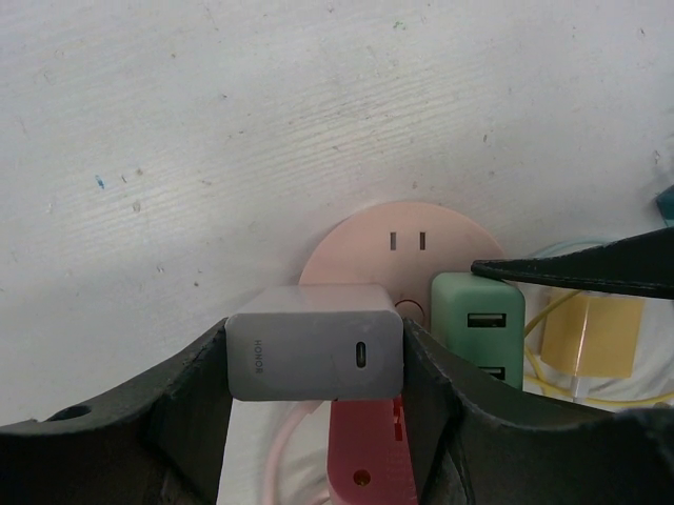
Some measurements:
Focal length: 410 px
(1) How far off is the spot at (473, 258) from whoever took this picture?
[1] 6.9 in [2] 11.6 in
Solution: 1
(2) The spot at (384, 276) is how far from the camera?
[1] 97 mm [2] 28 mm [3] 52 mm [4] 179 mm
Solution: 4
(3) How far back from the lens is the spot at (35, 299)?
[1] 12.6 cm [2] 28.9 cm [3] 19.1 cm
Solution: 3
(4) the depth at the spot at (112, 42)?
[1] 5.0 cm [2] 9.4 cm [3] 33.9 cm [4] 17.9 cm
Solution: 4
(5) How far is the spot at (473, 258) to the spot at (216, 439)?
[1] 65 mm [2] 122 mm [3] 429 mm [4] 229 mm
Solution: 2
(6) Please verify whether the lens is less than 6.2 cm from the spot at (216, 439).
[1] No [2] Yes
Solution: 1
